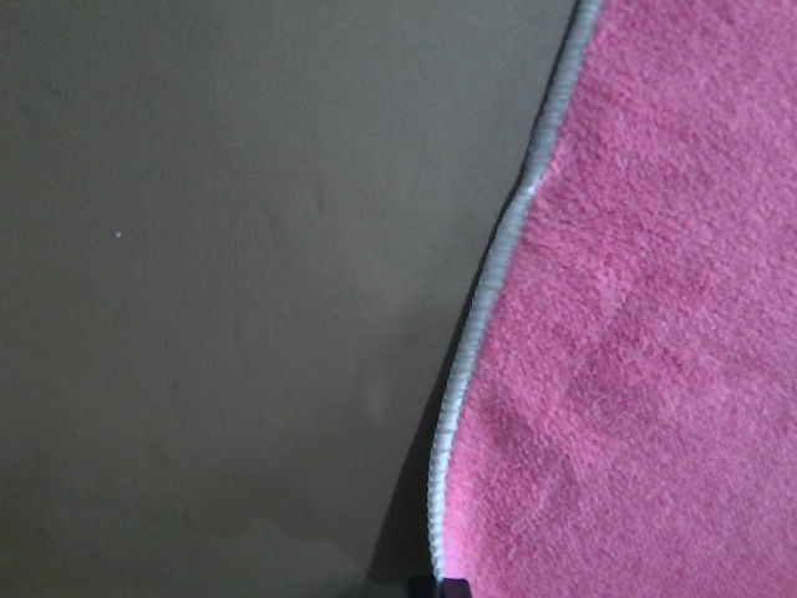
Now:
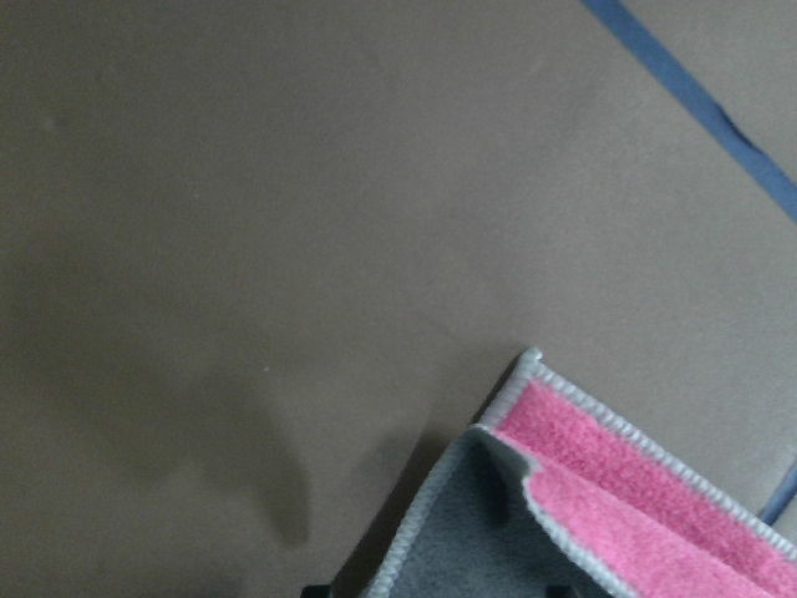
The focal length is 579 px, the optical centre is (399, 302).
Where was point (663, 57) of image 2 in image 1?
out of view
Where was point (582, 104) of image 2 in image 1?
out of view
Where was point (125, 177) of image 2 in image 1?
out of view
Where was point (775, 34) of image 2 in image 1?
out of view
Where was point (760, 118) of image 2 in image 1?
out of view
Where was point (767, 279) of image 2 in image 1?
out of view
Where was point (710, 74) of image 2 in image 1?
out of view
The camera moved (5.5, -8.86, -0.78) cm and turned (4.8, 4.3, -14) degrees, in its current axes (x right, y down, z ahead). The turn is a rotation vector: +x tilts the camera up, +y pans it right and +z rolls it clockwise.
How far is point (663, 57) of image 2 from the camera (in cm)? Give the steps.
Same point in image 1: out of view, so can't triangulate
Estimated depth ≈ 19.6 cm
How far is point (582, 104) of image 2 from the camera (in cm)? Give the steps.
Same point in image 1: out of view, so can't triangulate
Estimated depth ≈ 19.0 cm
